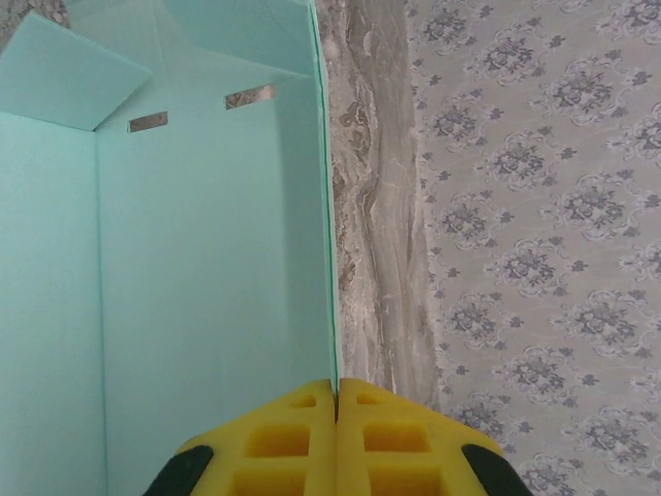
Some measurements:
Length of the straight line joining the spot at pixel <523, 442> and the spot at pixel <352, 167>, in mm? ~357mm
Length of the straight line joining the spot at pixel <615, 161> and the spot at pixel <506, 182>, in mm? ~100mm
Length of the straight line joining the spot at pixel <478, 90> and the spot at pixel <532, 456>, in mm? ~409mm
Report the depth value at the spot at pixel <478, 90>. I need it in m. ~0.455m
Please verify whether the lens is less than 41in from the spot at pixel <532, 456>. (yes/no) yes
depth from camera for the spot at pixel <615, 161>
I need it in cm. ~38.6cm
